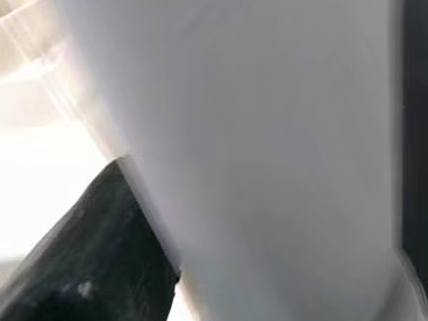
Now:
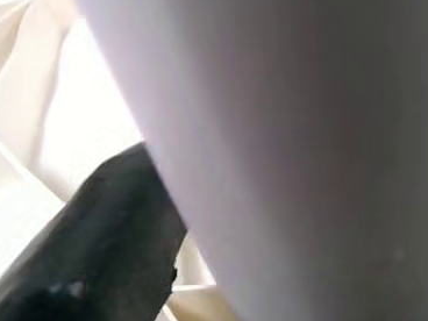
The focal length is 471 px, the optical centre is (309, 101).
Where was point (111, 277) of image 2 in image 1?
on the gripper
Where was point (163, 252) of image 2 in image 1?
on the gripper
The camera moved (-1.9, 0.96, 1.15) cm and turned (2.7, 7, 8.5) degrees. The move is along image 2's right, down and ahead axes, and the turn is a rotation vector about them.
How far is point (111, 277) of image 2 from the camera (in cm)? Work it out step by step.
Match in image 1: it moves with the camera, so can't triangulate
Depth by eye: about 6.0 cm
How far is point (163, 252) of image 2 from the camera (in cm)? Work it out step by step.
Match in image 1: it moves with the camera, so can't triangulate
Depth by eye: about 6.7 cm
